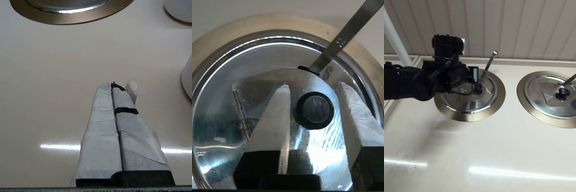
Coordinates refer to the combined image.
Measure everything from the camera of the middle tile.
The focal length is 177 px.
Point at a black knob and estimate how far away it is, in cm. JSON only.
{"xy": [315, 110], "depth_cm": 19.8}
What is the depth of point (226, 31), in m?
0.24
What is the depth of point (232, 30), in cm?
24.0
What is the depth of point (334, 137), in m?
0.21
